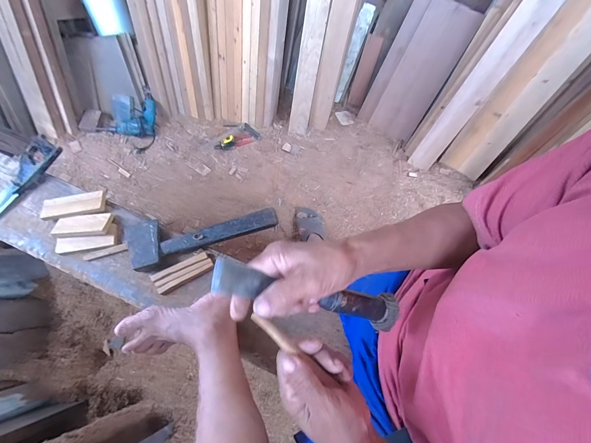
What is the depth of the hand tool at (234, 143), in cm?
148.4
